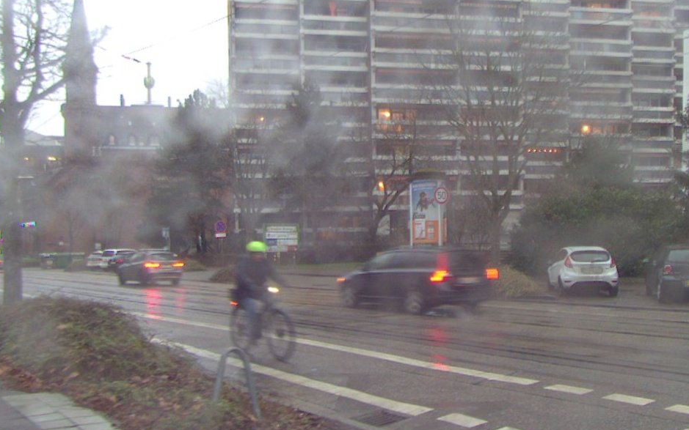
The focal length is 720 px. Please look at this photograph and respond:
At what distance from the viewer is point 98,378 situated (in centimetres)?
827

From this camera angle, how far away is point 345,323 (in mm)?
13963

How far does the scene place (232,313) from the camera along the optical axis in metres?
11.1

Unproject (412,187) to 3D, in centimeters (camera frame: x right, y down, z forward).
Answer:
(260, -100, 2808)

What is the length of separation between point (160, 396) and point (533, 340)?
6121 mm

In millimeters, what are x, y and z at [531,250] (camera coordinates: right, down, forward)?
(7711, 1435, 29679)

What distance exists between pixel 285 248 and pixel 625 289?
3200 cm

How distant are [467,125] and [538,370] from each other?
16454mm

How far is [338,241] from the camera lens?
54350 millimetres

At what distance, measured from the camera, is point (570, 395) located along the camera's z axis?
7.45 meters

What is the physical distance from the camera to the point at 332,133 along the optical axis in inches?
2211

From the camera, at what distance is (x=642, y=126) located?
2323 inches

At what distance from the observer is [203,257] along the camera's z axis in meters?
56.3

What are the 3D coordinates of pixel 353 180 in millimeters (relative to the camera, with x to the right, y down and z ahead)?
(789, -2794, 62151)

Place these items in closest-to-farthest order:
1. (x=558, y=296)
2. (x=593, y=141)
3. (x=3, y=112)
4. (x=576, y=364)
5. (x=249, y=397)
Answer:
1. (x=249, y=397)
2. (x=576, y=364)
3. (x=3, y=112)
4. (x=558, y=296)
5. (x=593, y=141)

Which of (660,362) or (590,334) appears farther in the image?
(590,334)

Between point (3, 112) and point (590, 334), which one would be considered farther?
point (3, 112)

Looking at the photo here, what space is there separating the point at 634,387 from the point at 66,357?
258 inches

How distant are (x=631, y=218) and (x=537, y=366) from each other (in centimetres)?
1941

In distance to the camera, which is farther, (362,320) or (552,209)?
(552,209)

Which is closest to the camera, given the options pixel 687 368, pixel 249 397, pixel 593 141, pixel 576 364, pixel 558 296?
pixel 249 397

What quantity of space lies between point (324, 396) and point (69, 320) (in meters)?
3.99

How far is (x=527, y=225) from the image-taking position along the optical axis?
97.7 ft
